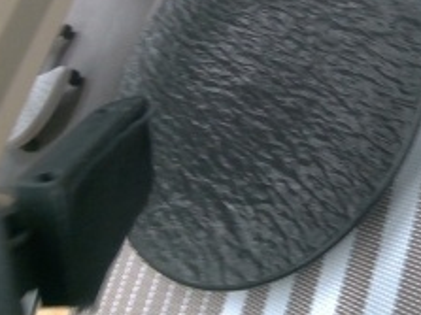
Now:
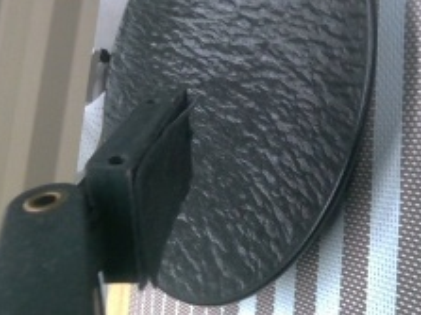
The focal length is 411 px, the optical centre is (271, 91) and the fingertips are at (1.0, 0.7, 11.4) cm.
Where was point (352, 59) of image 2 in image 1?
[402, 99]
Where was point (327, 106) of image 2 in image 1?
[368, 133]
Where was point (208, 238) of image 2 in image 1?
[214, 229]
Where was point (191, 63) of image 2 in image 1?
[224, 65]
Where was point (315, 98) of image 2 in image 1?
[355, 124]
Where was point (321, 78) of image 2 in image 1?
[366, 109]
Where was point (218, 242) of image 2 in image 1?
[225, 234]
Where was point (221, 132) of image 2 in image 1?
[245, 135]
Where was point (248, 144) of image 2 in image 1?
[273, 151]
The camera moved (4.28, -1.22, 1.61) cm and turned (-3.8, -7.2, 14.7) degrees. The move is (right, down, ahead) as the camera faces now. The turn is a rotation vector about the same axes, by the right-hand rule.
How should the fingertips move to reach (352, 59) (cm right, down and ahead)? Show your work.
Match in image 1: (402, 99)
Lens distortion: small
With the camera's turn undone = (402, 99) rotated by (3.8, 7.2, -14.7) degrees = (456, 30)
Disparity in x = 456 - 352 = 104 px
Pixels from centre = 456 - 271 = 185 px
Depth = (focal length * move right - pixels from centre * move ahead) / disparity = (411 * 4.28 - 185 * 1.61) / 104 = (1759.08 - 297.85) / 104 = 1461.23 / 104 = 14.1 cm
Right of the camera = (x - centre x) * depth / focal length = (352 - 271) * 14.1 / 411 = 2.8 cm
Down from the camera = (y - centre y) * depth / focal length = (59 - 91) * 14.1 / 411 = -1.1 cm
Offset = (right, down, depth) - fingertips = (2.8, -1.1, 14.1) - (1.0, 0.7, 11.4) = (1.8, -1.8, 2.7) cm
Between the fingers? no
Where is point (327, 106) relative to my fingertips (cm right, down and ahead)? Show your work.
Match in image 1: (368, 133)
Lens distortion: small
With the camera's turn undone = (368, 133) rotated by (3.8, 7.2, -14.7) degrees = (428, 73)
Disparity in x = 428 - 327 = 101 px
Pixels from centre = 428 - 271 = 157 px
Depth = (focal length * move right - pixels from centre * move ahead) / disparity = (411 * 4.28 - 157 * 1.61) / 101 = (1759.08 - 252.77) / 101 = 1506.31 / 101 = 14.9 cm
Right of the camera = (x - centre x) * depth / focal length = (327 - 271) * 14.9 / 411 = 2.0 cm
Down from the camera = (y - centre y) * depth / focal length = (106 - 91) * 14.9 / 411 = 0.5 cm
Offset = (right, down, depth) - fingertips = (2.0, 0.5, 14.9) - (1.0, 0.7, 11.4) = (1.0, -0.2, 3.5) cm
Between the fingers? no
